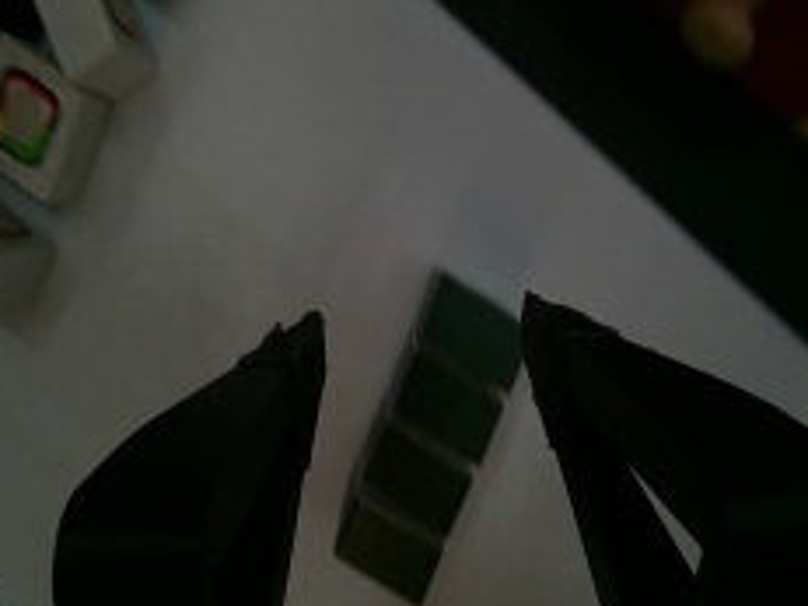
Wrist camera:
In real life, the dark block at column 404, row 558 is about 0.04 m long.
